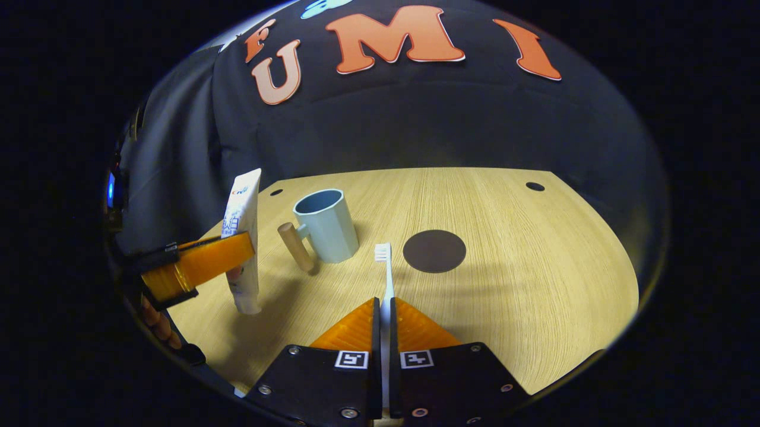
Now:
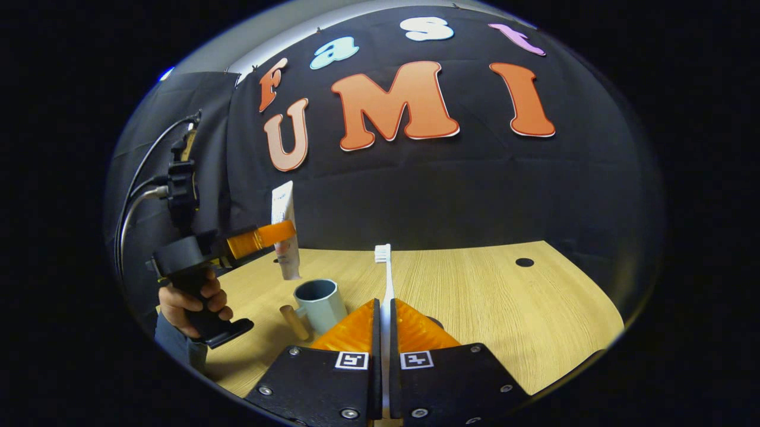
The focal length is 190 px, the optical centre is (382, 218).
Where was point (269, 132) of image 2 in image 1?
[257, 75]
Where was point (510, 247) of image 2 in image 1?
[518, 172]
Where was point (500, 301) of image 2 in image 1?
[517, 218]
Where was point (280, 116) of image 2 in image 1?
[269, 59]
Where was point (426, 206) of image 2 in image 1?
[431, 124]
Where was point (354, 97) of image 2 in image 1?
[351, 31]
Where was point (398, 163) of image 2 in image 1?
[400, 81]
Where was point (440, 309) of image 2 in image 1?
[456, 223]
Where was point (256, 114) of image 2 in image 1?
[242, 66]
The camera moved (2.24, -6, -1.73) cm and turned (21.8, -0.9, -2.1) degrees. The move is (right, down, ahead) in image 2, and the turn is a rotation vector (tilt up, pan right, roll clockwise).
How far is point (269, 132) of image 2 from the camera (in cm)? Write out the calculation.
Same point in image 1: (257, 75)
Lens distortion: too large to triangulate
Depth by eye: about 66.8 cm
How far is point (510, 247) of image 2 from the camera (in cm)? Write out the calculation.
Same point in image 1: (518, 172)
Lens distortion: too large to triangulate
Depth by eye: about 45.8 cm
